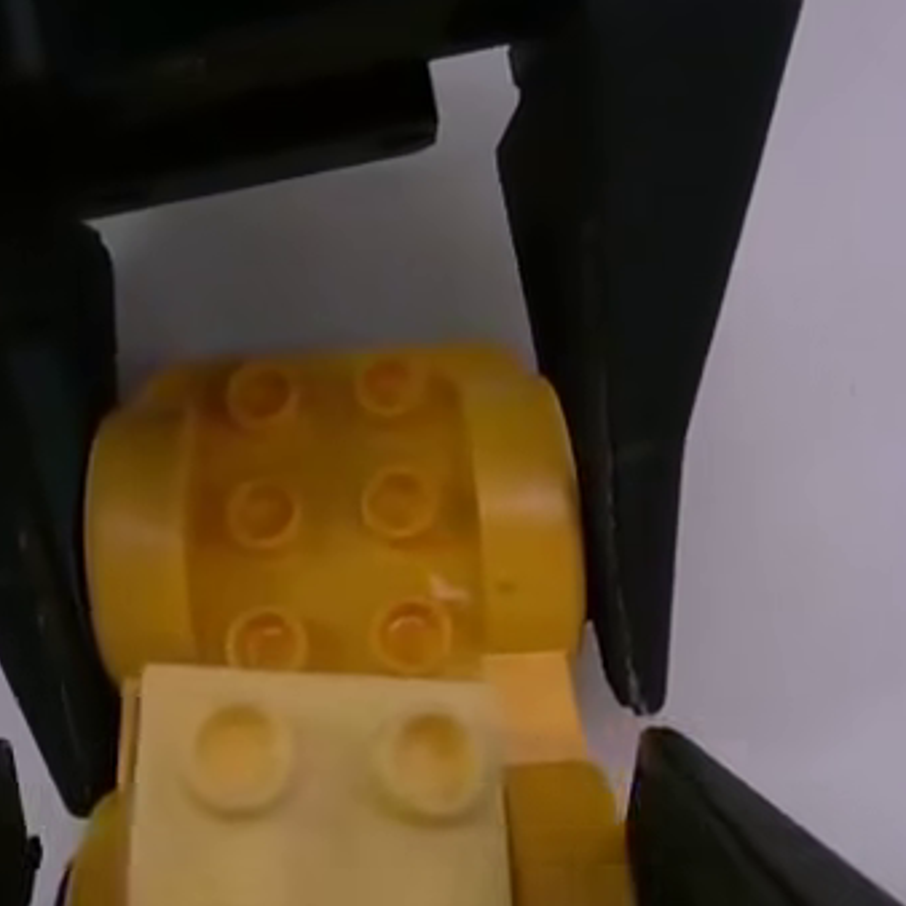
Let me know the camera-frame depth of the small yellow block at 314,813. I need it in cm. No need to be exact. 9 cm
